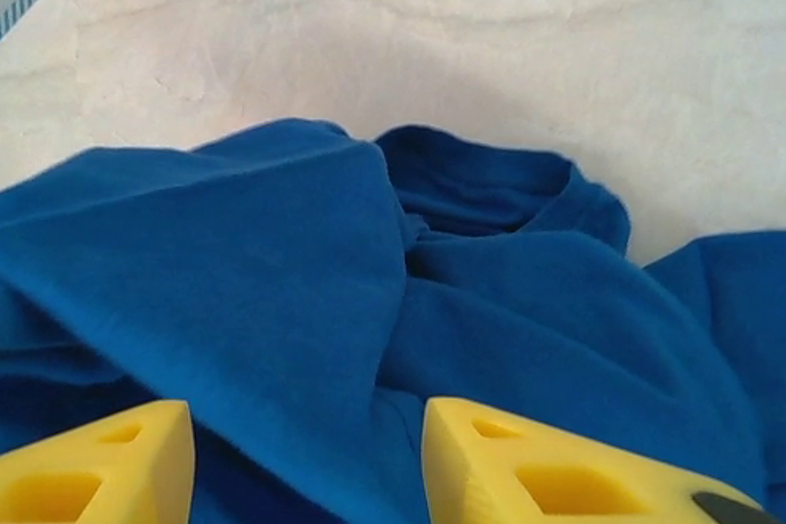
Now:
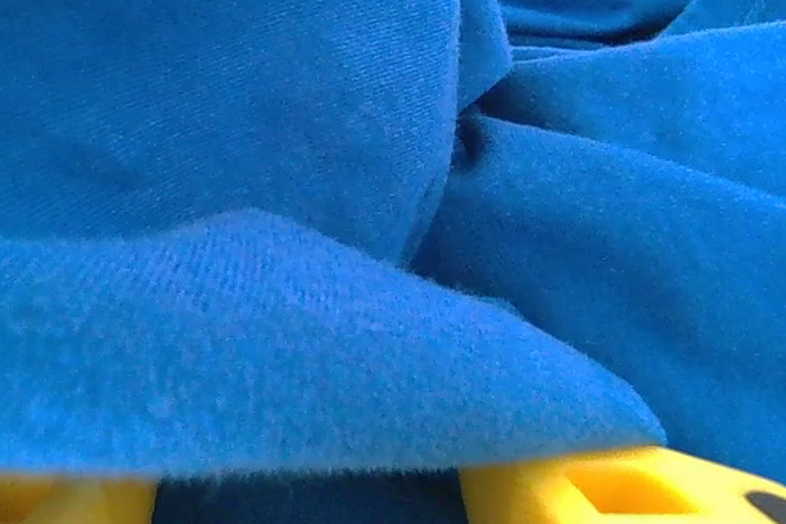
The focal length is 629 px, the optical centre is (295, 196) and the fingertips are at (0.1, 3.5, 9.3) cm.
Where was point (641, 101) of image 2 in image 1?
[483, 267]
